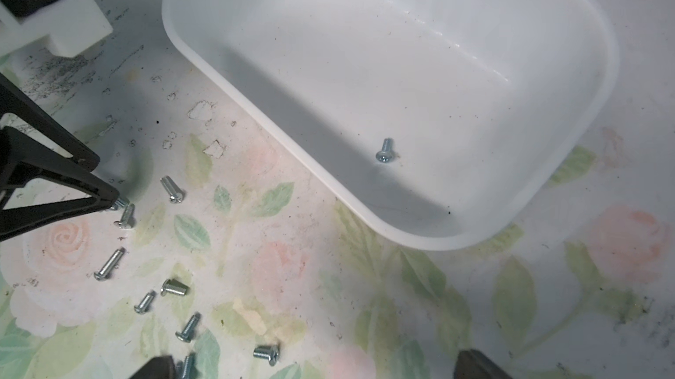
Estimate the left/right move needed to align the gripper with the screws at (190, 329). left 8.1 cm
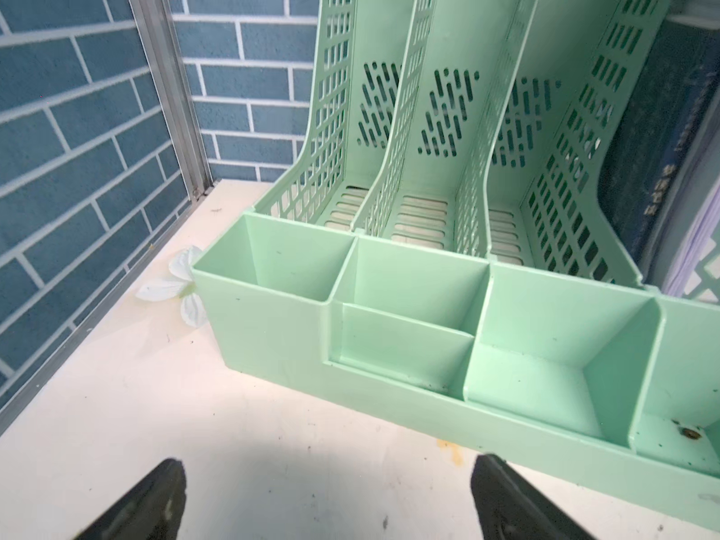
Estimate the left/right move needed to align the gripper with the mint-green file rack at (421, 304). right 6.3 cm
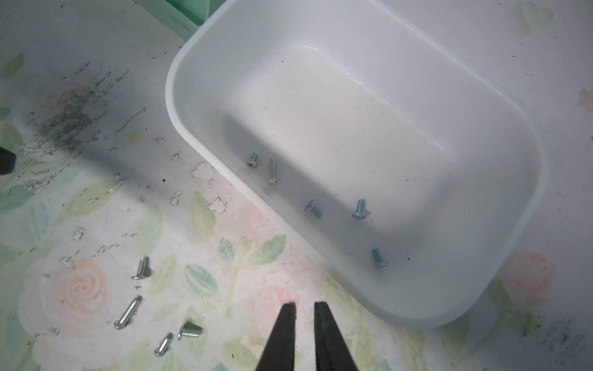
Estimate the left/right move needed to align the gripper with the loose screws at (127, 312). left 14.9 cm
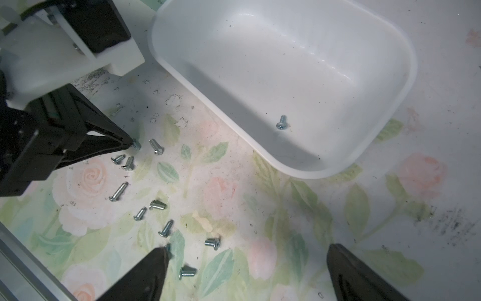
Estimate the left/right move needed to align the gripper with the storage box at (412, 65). right 14.4 cm
